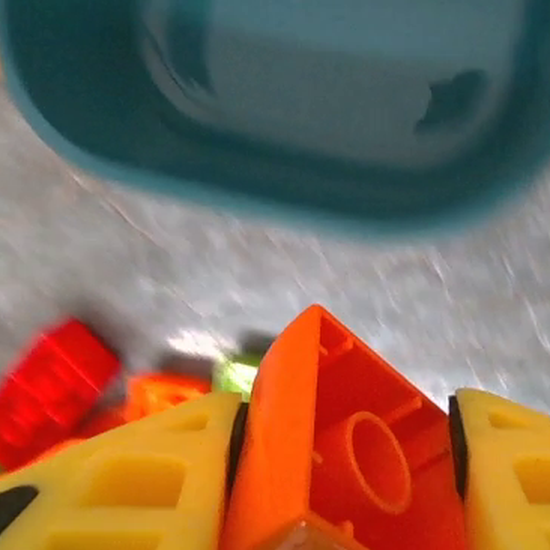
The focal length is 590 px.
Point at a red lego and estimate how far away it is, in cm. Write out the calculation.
Pixel: (48, 392)
Edge pixels: (13, 371), (77, 423)
Size in the image = √((77 − 13)² + (423 − 371)²) = 82 px
Actual size ≈ 3.4 cm
Depth = focal length × actual size ÷ size in the image = 590 × 3.4 ÷ 82 = 24.5 cm
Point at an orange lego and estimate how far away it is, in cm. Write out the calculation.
Pixel: (346, 468)
Edge pixels: (245, 435), (450, 435)
Size in the image = 450 − 245 = 205 px
Actual size ≈ 2.6 cm
Depth = focal length × actual size ÷ size in the image = 590 × 2.6 ÷ 205 = 7.5 cm
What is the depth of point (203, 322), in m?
0.241
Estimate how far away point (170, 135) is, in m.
0.203
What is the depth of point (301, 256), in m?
0.227
